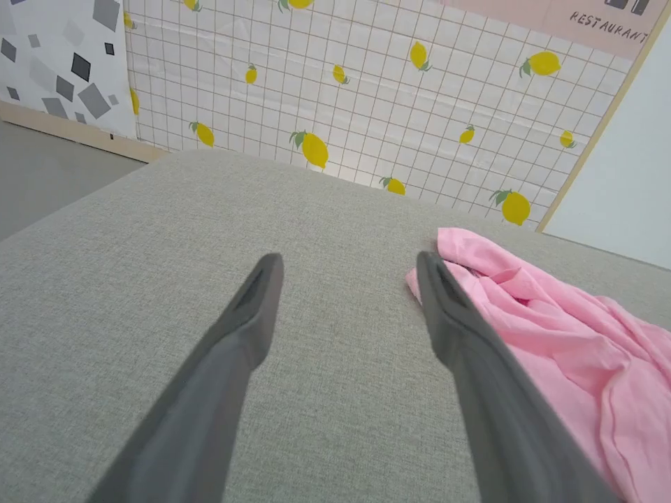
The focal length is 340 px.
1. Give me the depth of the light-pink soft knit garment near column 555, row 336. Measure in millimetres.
248 millimetres
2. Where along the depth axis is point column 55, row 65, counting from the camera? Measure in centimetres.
97.4 centimetres
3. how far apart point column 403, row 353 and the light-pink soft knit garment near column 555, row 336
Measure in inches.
4.4 inches
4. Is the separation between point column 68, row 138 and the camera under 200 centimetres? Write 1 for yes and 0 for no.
1
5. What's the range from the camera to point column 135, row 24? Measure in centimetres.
86.8 centimetres
